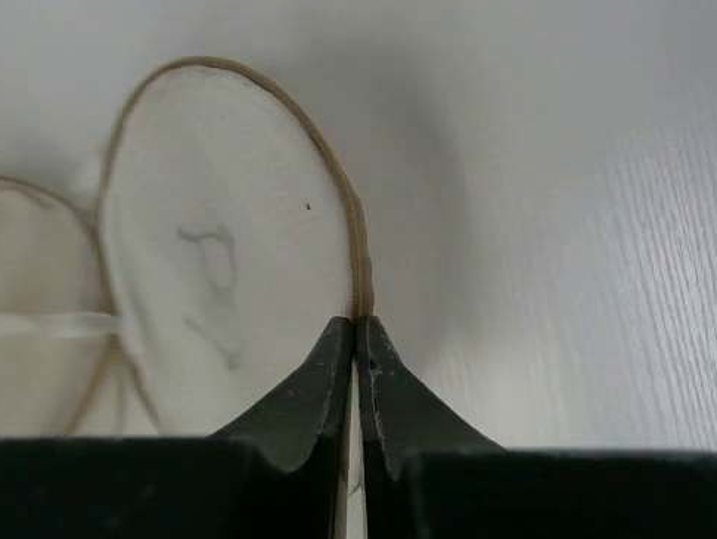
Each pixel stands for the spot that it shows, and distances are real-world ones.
So how far is the point at x=564, y=164 from the point at x=226, y=273?
Answer: 12.7 centimeters
Is the point at x=456, y=133 nearer to the camera than the point at x=62, y=328, or the other way round?
Answer: the point at x=456, y=133
Depth comparison between the point at x=40, y=276 and the point at x=412, y=53: which is farther?
Answer: the point at x=40, y=276
Which object, the point at x=59, y=129 or the point at x=564, y=164, has more distance to the camera?
Answer: the point at x=59, y=129
How far is the point at x=226, y=273 from me, looking through this camera?
Answer: 20.9 centimeters
